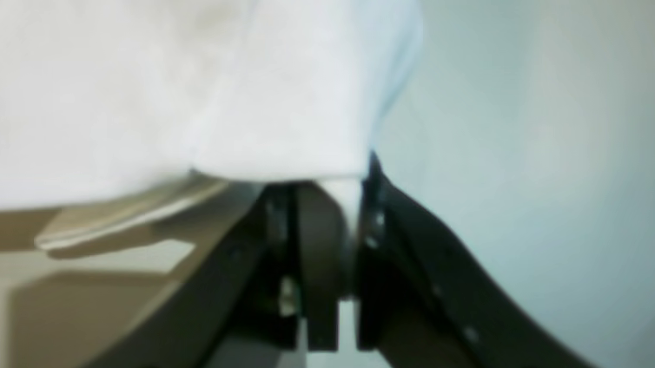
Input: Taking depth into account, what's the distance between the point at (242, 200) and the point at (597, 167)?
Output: 14.9 cm.
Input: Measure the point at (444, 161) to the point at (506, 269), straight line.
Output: 5.1 cm.
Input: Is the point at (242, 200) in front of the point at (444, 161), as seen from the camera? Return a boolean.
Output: True
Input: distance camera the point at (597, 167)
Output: 19.4 cm.
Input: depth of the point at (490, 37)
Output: 17.8 cm.
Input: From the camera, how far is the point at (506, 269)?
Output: 18.0 cm.
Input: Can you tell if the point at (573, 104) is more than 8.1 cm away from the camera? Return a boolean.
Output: True
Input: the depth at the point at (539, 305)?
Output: 18.4 cm.
